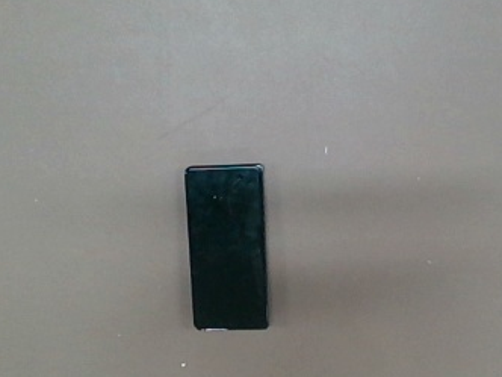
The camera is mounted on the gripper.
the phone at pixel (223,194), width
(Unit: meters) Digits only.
0.070
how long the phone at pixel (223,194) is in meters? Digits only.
0.155
